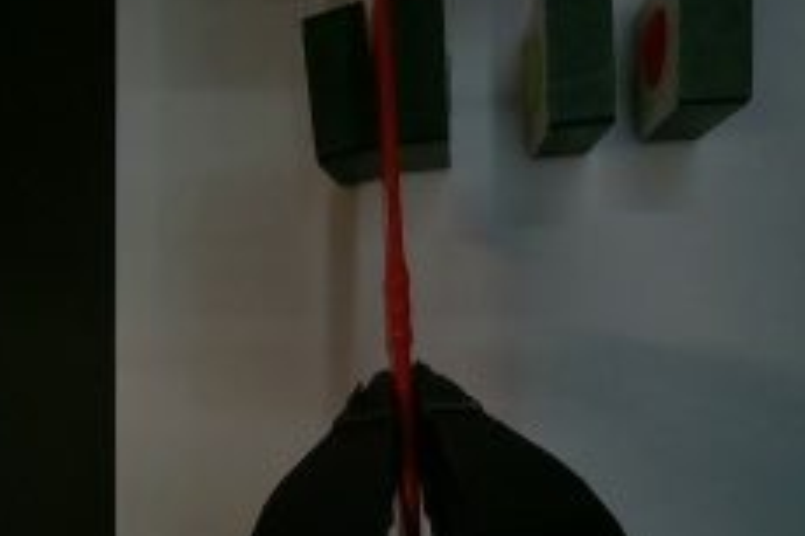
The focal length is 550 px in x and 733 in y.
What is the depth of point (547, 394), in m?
0.204
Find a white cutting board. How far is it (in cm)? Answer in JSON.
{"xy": [649, 320], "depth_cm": 19.9}
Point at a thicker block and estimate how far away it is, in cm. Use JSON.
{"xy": [698, 19], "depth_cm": 16.2}
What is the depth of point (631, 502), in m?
0.200
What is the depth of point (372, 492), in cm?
8.7
